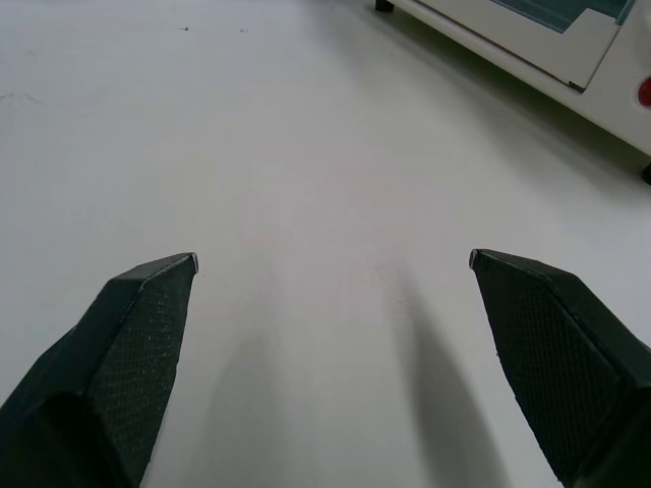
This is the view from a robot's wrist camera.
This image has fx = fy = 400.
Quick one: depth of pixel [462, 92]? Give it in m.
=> 0.252 m
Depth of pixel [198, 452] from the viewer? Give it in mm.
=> 93 mm
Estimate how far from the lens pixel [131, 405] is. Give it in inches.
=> 2.6 in
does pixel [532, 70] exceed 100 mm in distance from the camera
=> Yep
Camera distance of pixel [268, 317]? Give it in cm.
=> 12.4 cm
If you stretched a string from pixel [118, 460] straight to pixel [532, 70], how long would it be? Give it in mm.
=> 246 mm
